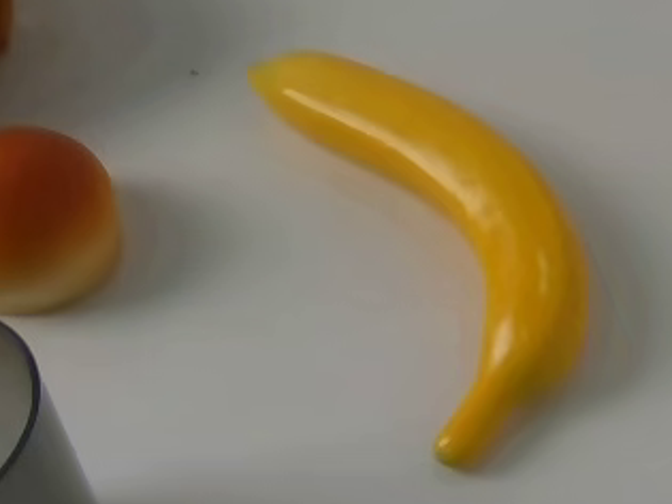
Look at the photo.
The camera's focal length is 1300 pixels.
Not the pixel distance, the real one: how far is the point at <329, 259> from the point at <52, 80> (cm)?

It comes to 15.2cm.

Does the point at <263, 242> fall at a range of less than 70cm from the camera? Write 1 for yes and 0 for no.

1

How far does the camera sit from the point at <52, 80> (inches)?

Roughly 21.6in from the viewpoint.

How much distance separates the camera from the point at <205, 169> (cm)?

It's about 51.1cm away.

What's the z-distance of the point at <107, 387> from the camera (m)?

Somewhere near 0.454m.

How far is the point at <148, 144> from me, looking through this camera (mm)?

Approximately 522mm.

